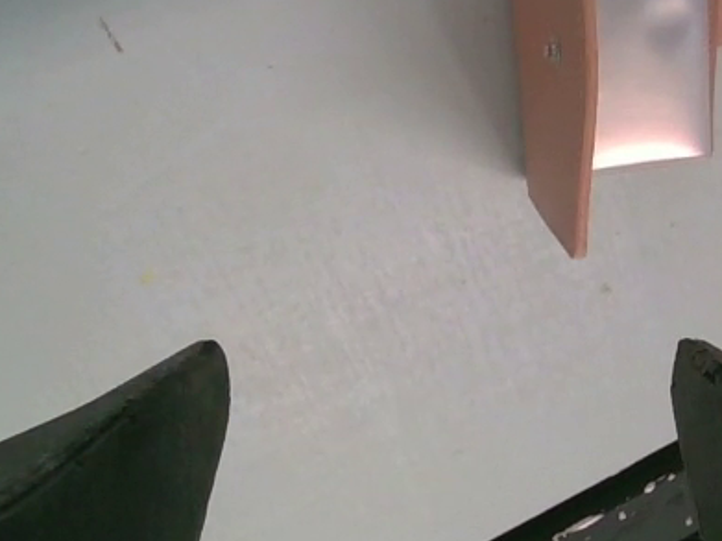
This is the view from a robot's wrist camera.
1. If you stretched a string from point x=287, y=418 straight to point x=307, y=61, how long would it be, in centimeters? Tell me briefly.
The real-world distance between point x=287, y=418 and point x=307, y=61 is approximately 12.6 cm.
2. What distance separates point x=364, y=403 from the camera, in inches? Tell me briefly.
The distance between the lens and point x=364, y=403 is 11.7 in.
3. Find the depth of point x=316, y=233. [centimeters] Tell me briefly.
Along the camera's viewing axis, point x=316, y=233 is 27.2 cm out.
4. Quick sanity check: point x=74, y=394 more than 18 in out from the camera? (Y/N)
N
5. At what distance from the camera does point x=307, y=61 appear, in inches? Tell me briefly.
In this image, the depth of point x=307, y=61 is roughly 9.9 in.
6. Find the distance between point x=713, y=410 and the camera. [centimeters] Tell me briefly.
The depth of point x=713, y=410 is 11.9 cm.
